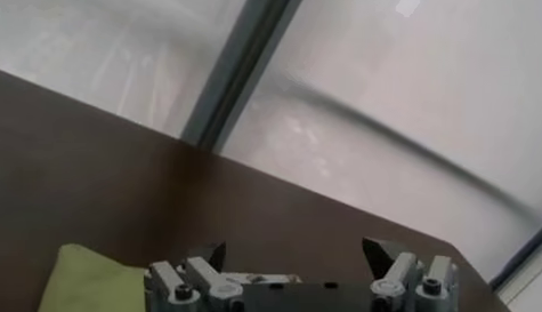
the point at <113, 207> depth from viewpoint: 43.7 cm
the shirt located at <87, 309> camera distance: 31.9 cm
the point at <539, 277> depth value: 123.1 cm
dist the shirt located at <87, 309> to the point at <57, 79>: 53.9 cm
depth reading for the point at <57, 79>: 71.4 cm
the point at <235, 169> z distance from camera: 65.5 cm
